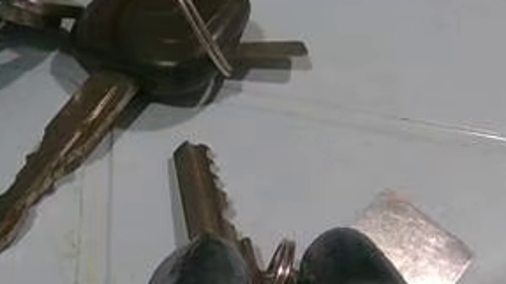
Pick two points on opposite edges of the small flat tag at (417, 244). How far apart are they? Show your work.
Actual span ~ 2.1 cm
Opposite edges: (374, 201), (456, 283)
Span in the image = sqrt((456 - 374)**2 + (283 - 201)**2) = 116 px
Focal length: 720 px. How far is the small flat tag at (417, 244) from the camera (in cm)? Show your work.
Distance from the camera = focal length * actual span / span in the image = 720 * 2.1 / 116 = 13.0 cm
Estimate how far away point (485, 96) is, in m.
0.154
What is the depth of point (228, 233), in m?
0.124
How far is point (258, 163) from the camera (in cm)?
13.7
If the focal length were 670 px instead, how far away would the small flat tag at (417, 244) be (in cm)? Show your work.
Distance from the camera = focal length * actual span / span in the image = 670 * 2.1 / 116 = 12.1 cm
